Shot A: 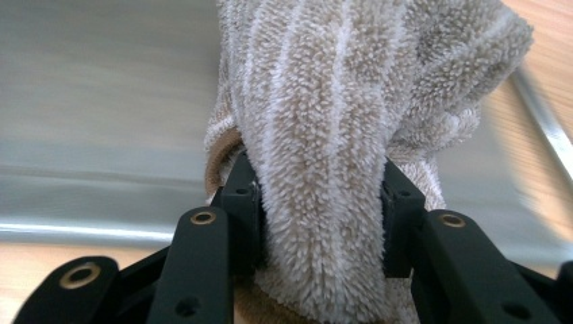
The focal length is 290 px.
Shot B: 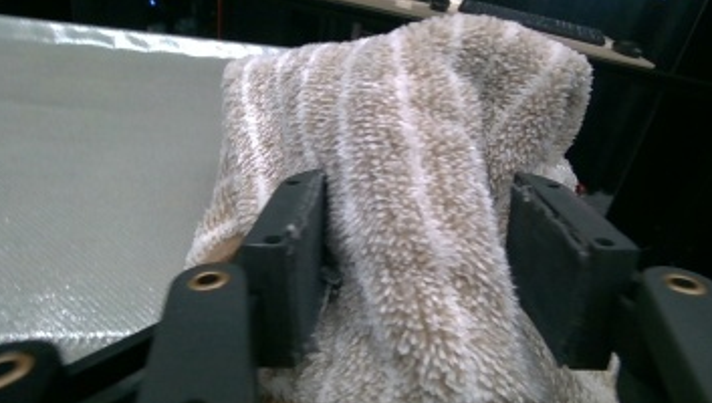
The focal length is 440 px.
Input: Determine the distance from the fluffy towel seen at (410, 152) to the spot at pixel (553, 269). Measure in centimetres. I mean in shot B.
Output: about 3.6 cm
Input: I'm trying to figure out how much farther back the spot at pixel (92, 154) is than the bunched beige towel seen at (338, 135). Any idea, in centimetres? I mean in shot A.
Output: about 5.1 cm
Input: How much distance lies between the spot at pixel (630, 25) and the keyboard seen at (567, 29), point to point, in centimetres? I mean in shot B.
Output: about 39.8 cm
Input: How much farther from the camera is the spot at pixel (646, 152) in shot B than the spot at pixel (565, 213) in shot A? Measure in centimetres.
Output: 90.6 cm
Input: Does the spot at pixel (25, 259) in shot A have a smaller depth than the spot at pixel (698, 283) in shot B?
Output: nope
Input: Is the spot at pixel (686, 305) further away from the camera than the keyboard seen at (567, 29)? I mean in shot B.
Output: nope
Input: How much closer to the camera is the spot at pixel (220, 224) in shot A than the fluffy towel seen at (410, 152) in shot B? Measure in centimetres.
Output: 2.5 cm
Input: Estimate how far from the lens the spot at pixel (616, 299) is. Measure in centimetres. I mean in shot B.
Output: about 7.1 cm
